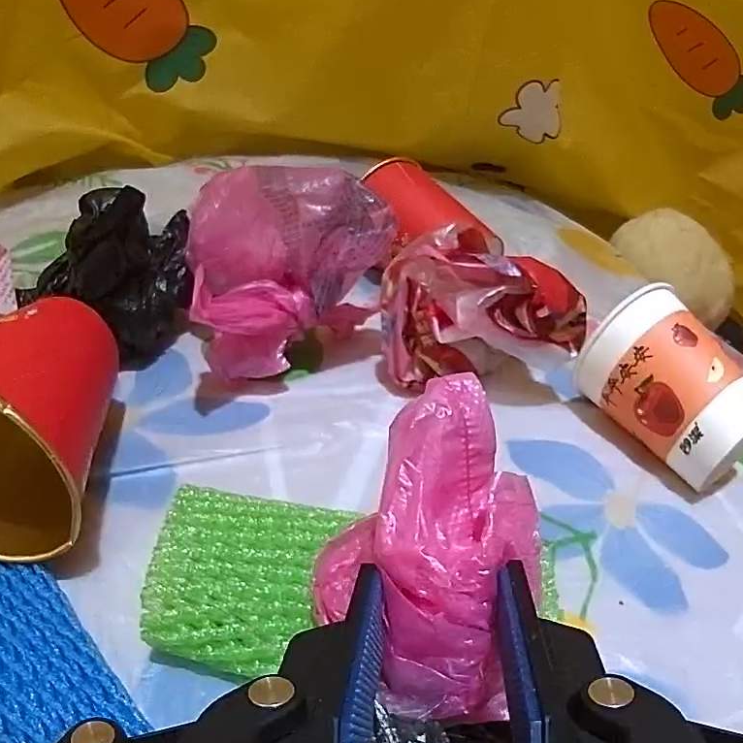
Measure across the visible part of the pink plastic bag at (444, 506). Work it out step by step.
Real size ≈ 7.4 cm
Endpoints: (393, 711), (477, 378)
Size in pixels = √((477 - 393)² + (711 - 378)²) = 343 px
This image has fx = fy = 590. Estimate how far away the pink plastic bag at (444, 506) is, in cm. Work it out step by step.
Distance from the camera = focal length × real size / size in pixels = 590 × 7.4 / 343 = 12.7 cm
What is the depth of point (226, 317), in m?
0.21
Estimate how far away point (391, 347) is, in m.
0.26
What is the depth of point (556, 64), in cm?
41.9
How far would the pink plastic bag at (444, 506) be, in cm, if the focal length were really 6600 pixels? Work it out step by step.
Distance from the camera = focal length × real size / size in pixels = 6600 × 7.4 / 343 = 142.4 cm
